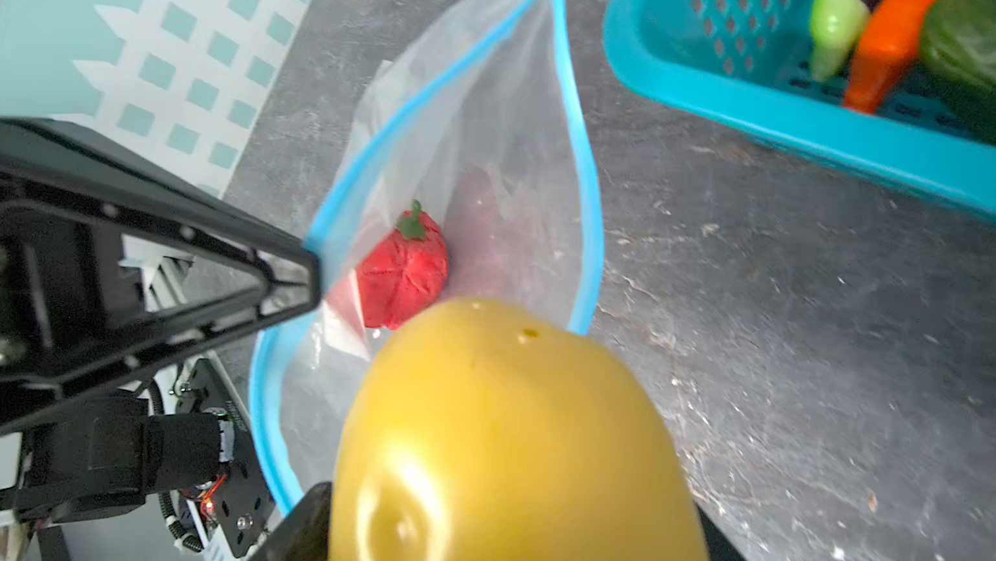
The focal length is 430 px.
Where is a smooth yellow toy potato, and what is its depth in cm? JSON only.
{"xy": [517, 484], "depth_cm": 5.3}
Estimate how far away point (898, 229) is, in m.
0.19
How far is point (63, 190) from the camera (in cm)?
10.0
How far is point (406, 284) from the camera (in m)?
0.29
